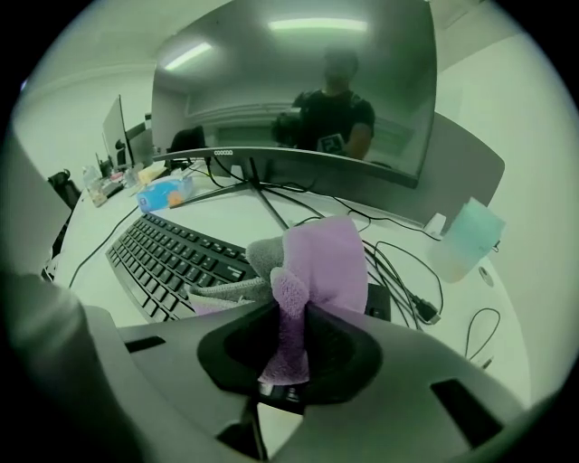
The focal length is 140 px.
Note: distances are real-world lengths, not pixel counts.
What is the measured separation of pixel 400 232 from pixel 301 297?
0.949ft

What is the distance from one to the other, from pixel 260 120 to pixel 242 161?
0.686ft

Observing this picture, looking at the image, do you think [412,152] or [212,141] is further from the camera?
[212,141]

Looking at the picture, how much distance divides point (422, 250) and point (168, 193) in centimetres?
60.1

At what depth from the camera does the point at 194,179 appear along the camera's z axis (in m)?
0.42

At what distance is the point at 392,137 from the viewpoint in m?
0.14

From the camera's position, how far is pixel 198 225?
0.24 m

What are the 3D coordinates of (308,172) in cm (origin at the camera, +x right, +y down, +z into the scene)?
(3.4, -15.1, 32.3)

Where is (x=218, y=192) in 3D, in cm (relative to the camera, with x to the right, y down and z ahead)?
(-18.9, -10.3, 31.1)

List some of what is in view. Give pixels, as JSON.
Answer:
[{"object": "purple cloth", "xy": [318, 259]}]

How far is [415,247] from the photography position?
0.764 feet

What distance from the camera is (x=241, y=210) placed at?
0.29 m

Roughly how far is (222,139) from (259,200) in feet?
0.50

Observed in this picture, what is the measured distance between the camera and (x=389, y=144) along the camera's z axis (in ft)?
0.47

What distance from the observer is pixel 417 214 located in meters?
0.28

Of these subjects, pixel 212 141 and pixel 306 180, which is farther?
pixel 306 180

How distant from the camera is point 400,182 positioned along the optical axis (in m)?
0.16

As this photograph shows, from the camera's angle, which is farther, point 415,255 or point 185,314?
point 415,255
